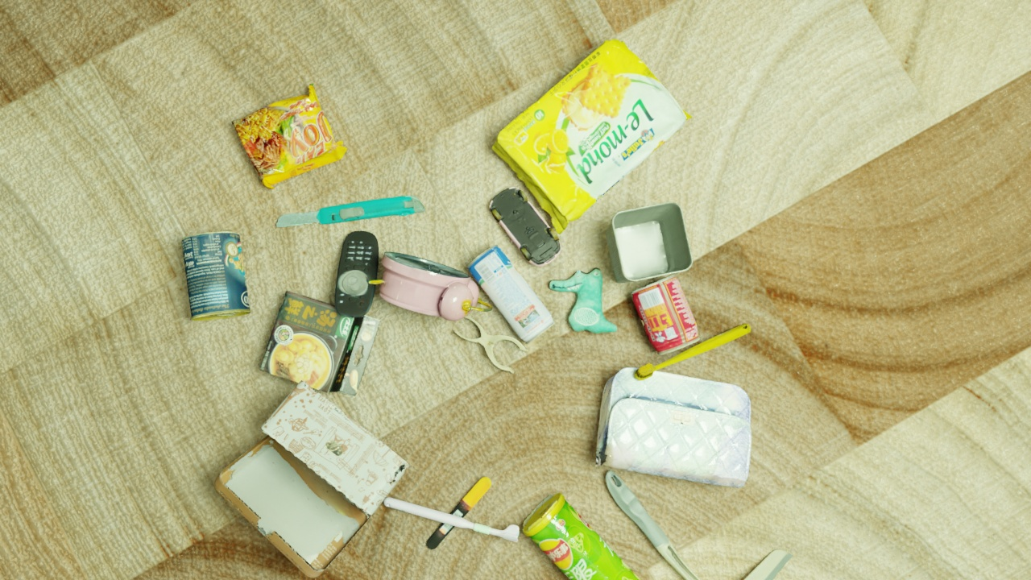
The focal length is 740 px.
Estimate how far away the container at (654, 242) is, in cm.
97.5
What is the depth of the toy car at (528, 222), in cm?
101.7
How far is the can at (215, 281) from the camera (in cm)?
99.0
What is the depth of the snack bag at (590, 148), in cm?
100.8
